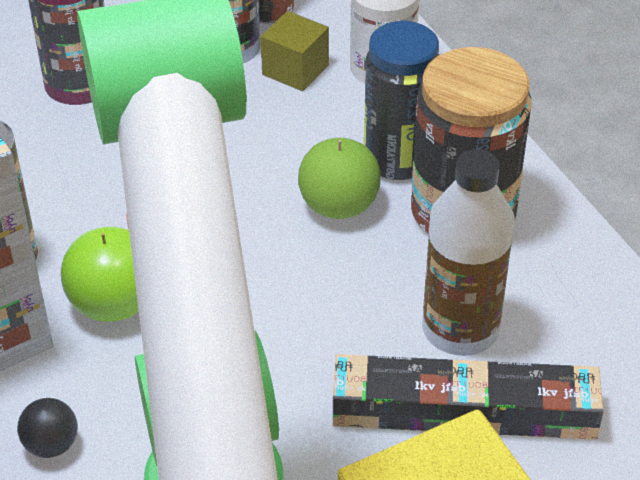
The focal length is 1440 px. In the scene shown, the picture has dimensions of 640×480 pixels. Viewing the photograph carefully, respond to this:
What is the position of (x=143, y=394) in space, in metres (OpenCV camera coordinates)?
(-0.111, 0.097, 0.909)

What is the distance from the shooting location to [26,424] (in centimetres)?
101.6

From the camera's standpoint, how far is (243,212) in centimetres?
121.3

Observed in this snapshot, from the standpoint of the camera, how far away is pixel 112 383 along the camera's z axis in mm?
1088

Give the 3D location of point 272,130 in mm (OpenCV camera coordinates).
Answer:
(-42, -97, 1284)

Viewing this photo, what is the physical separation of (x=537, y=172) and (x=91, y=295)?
0.41 meters

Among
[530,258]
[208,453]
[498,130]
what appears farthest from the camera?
[530,258]

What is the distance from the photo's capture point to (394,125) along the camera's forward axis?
118.7 cm

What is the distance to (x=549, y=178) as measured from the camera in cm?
124.0

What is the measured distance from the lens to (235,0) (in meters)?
1.29

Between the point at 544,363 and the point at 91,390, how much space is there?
0.34 metres

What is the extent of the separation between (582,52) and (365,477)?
1677 mm

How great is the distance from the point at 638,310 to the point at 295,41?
39.4 centimetres

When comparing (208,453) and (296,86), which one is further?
(296,86)

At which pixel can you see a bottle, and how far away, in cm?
[468, 258], 102.7 cm

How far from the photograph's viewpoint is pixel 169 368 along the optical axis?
0.69 m

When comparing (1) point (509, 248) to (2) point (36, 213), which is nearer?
(1) point (509, 248)

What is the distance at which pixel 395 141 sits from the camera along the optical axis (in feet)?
3.94

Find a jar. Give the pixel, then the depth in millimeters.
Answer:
[395,93], 1162 millimeters
